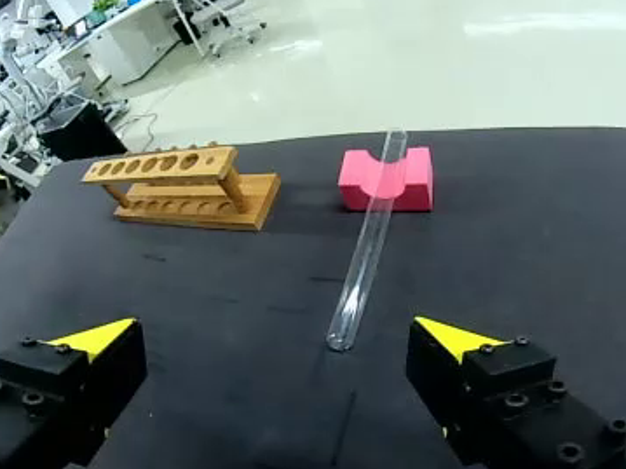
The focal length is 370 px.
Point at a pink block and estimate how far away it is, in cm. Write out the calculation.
Pixel: (407, 180)
Edge pixels: (340, 178), (431, 178)
Apparent span = 431 - 340 = 91 px
Real span ≈ 7.9 cm
Distance from the camera = focal length · real span / apparent span = 370 · 7.9 / 91 = 32.1 cm
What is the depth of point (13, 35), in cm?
197.7
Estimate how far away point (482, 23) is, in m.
1.98
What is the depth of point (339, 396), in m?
0.23
